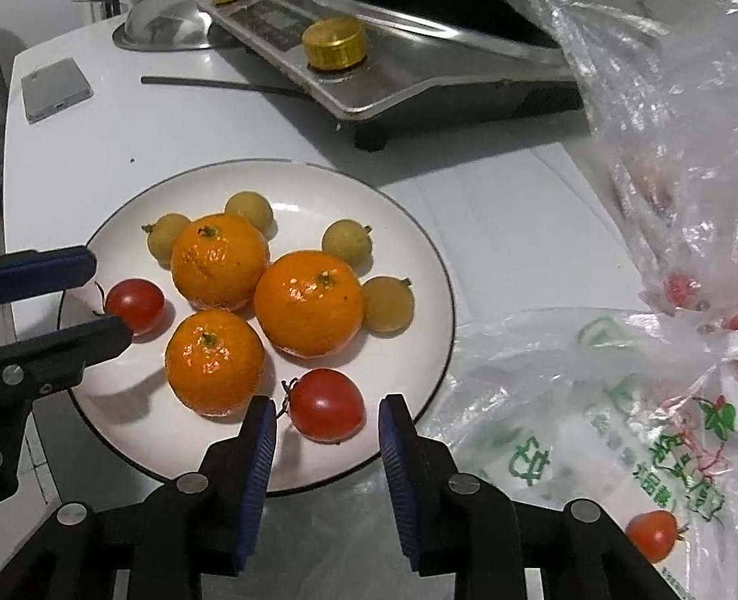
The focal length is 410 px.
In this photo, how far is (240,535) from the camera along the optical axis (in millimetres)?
67

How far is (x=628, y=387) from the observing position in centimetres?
19.0

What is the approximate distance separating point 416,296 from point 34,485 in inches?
39.08

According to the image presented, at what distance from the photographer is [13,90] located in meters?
0.32

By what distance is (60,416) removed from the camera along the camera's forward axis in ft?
0.47

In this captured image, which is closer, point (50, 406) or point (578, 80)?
point (50, 406)

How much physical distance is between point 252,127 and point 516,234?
21.4 centimetres

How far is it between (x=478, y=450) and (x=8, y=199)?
35.4 centimetres

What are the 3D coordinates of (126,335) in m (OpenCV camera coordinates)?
(-0.084, 0.012, 0.124)

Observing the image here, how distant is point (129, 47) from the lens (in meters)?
0.39

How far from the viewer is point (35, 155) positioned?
24.7 centimetres

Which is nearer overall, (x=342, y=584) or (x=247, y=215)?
(x=342, y=584)

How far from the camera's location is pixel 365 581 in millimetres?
132

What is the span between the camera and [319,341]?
15.6cm

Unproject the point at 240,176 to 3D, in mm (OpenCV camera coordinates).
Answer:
(-70, -69, 213)

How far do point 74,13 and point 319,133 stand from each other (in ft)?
4.32

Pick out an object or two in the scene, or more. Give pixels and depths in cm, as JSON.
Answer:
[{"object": "white plate", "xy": [419, 264], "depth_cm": 19.4}]

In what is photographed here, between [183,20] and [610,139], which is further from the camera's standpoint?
[183,20]
